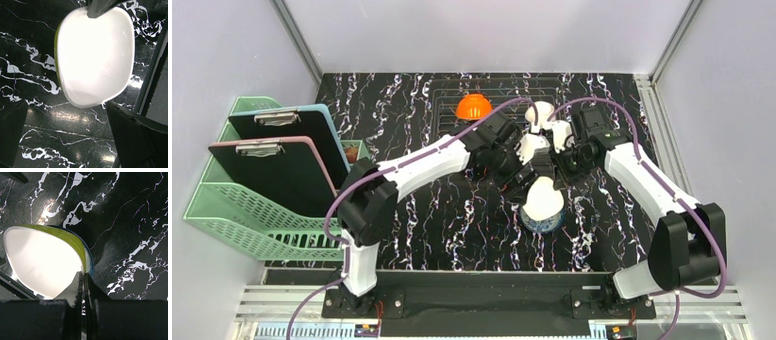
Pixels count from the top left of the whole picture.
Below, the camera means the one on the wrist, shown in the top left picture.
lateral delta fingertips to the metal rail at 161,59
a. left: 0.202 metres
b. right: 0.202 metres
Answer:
b
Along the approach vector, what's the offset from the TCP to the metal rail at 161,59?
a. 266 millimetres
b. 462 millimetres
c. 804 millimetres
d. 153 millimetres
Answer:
d
